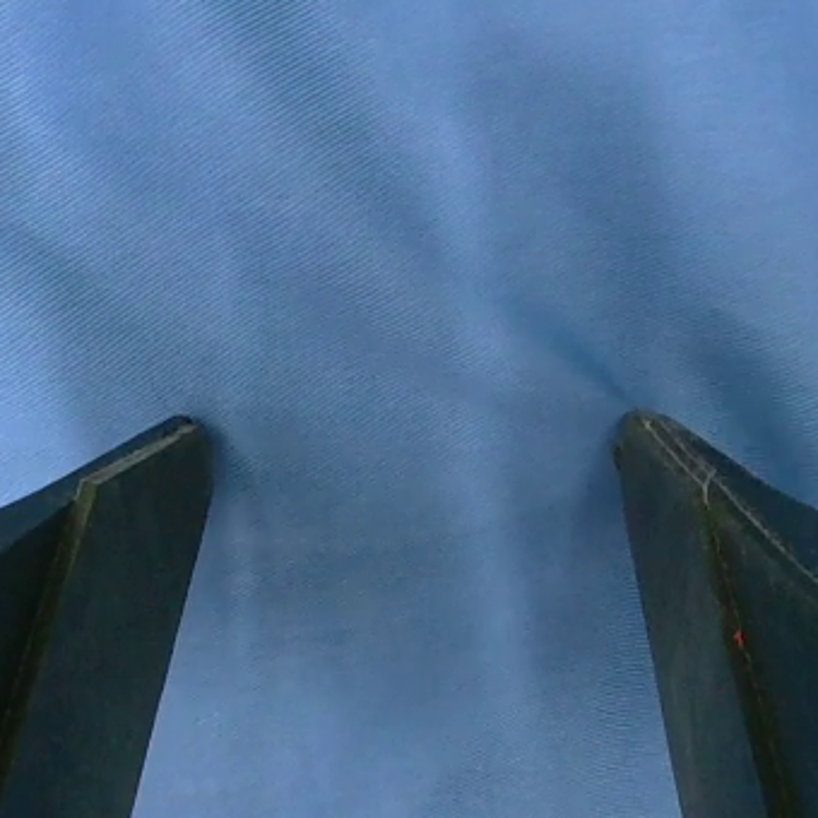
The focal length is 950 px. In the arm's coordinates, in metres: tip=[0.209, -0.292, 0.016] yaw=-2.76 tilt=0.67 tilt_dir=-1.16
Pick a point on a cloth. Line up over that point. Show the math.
Cloth: pixel (407, 104)
Spot straight below the gripper: (415, 437)
Gap right in the picture ≈ 0.000 m
Gap up in the picture ≈ 0.052 m
Picture right, in the arm's axes = (cos(yaw), sin(yaw)) = (cos(-2.76), sin(-2.76)) = (-0.928, -0.372)
Picture up, in the arm's axes = (-sin(yaw), cos(yaw)) = (0.372, -0.928)
Move = gap right × picture right + gap up × picture up = 0.000 × (-0.928, -0.372) + 0.052 × (0.372, -0.928) = (0.019, -0.048) m
Goal = tip + move = (0.209, -0.292) + (0.019, -0.048) = (0.228, -0.340) m
Distance to move = √(0.019² + (-0.048)²) = 0.052 m
Lined up to begin with (within 0.02 m)? 0.052 ≥ 0.02, so no
